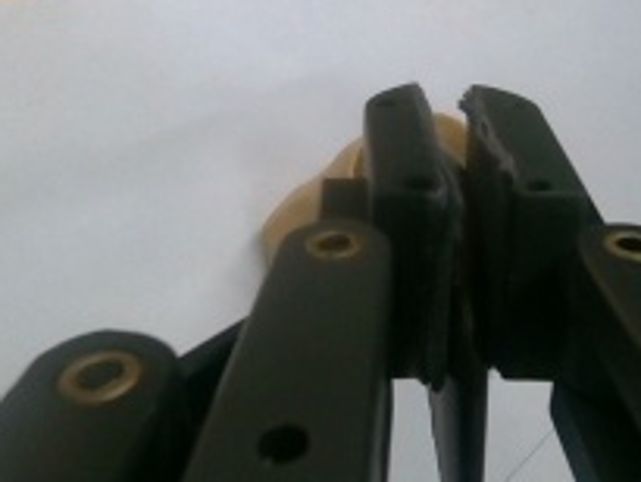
The camera sees the spot at pixel (111, 267) at a depth of 11.0 inches.
The estimated depth of the spot at pixel (54, 95) from the camera is 11.5 inches.
The distance from the camera to the spot at pixel (48, 330) comes out to 10.3 inches.
The spot at pixel (586, 389) sits 3.1 inches from the camera.
Along the camera's viewing axis, the spot at pixel (429, 280) is 3.5 inches out.
